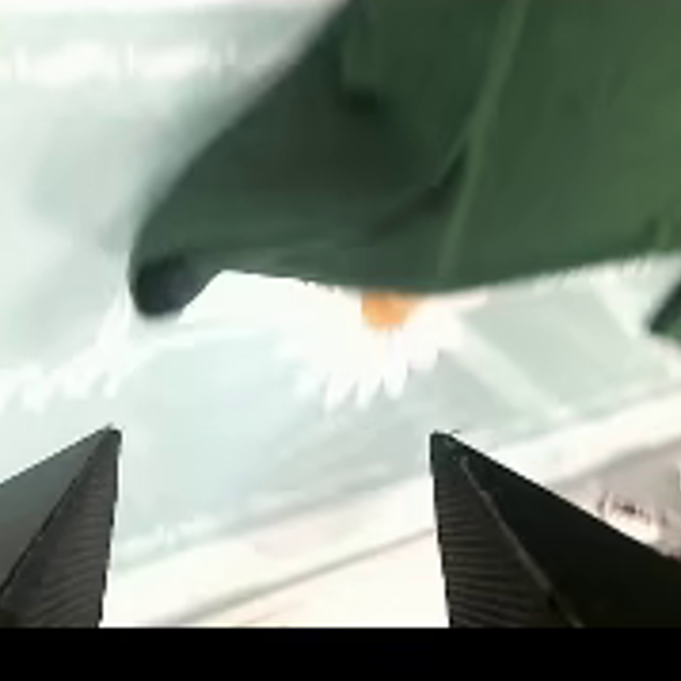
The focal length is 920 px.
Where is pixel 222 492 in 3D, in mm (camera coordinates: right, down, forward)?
(-56, 72, 430)

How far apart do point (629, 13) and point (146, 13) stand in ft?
0.72

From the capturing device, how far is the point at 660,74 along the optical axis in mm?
432

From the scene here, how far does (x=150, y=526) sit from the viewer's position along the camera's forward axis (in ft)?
1.36

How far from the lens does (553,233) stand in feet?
1.50

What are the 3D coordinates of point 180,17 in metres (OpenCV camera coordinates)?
(-0.051, -0.103, 0.287)

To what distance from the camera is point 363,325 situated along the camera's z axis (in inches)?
16.41

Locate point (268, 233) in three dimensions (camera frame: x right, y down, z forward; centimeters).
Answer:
(-2.7, -3.9, 33.6)

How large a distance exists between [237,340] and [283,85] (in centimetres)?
11.0

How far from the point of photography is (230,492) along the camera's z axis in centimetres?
43.3

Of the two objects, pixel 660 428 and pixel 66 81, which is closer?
pixel 66 81

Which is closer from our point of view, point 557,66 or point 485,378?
point 557,66

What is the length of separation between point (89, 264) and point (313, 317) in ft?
0.36

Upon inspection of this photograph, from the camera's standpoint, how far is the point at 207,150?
12.59 inches

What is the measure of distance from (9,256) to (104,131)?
5.3 cm

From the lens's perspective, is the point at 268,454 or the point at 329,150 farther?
the point at 268,454

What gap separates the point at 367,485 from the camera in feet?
1.62

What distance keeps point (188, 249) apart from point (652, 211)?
0.28m

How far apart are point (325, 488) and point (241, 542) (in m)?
0.05

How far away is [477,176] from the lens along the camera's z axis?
40.3 cm

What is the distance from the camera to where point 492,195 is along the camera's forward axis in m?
0.41

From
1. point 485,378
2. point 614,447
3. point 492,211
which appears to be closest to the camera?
point 492,211

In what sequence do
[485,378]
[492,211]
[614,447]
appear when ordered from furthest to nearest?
[614,447] → [485,378] → [492,211]
